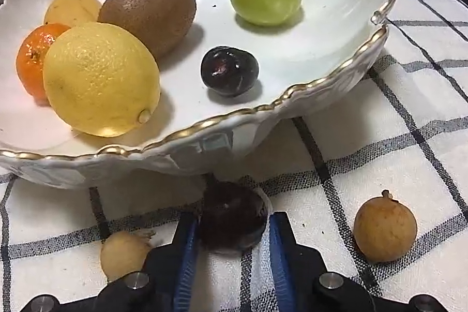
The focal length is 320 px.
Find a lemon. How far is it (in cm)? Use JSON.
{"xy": [100, 79], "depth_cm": 12.4}
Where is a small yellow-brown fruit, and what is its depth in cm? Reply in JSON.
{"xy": [72, 9], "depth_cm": 19.2}
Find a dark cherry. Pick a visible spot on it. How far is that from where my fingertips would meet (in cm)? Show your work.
Where the fingertips would meet: at (232, 223), depth ≈ 13.1 cm
Dark cherry: at (230, 71), depth ≈ 15.1 cm
Ahead = object depth − fingertip depth = 15.1 − 13.1 = 2.0 cm
Right of the fingertips ≈ -0.1 cm
Down from the fingertips ≈ -6.8 cm
Total distance = √(ahead² + right² + down²) = √(2.0² + (-0.1)² + (-6.8)²) = 7.1 cm
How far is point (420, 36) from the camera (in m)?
0.20
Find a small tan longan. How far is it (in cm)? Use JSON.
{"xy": [123, 252], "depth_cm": 11.2}
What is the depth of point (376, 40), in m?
0.09
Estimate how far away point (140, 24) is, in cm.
16.2
